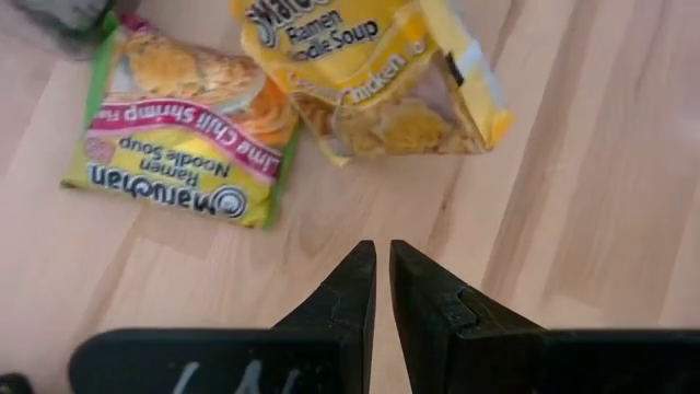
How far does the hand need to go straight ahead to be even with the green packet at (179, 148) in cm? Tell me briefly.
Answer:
Roughly 10.8 cm ahead of the tips.
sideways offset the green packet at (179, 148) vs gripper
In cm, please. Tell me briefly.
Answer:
11.2 cm left, approximately.
